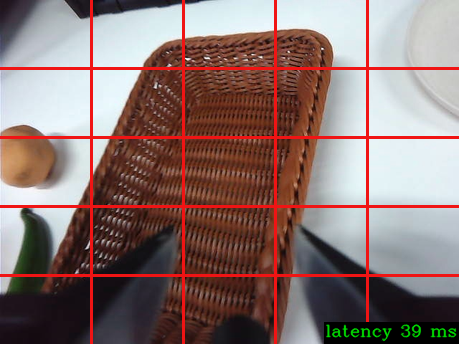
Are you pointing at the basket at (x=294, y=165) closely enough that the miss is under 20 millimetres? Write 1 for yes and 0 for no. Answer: 0
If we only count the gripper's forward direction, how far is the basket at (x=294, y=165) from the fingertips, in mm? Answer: 98 millimetres
